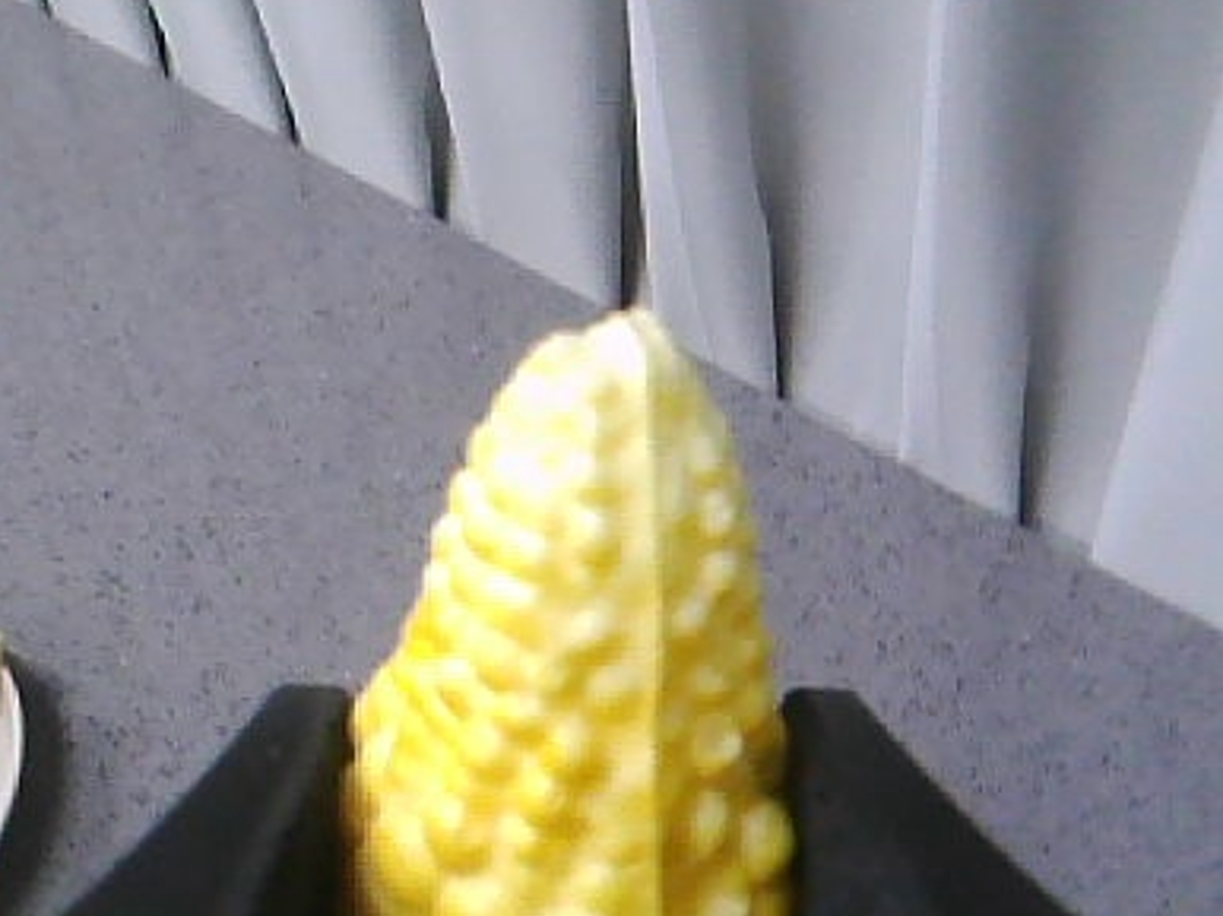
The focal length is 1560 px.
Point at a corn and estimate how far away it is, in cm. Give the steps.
Pixel: (565, 825)
Opposite edges: (353, 768), (781, 768)
Apparent size = 781 - 353 = 428 px
True size ≈ 2.9 cm
Depth = focal length * true size / apparent size = 1560 * 2.9 / 428 = 10.6 cm
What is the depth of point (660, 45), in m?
0.564
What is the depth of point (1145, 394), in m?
0.518
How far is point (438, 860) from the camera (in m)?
0.101
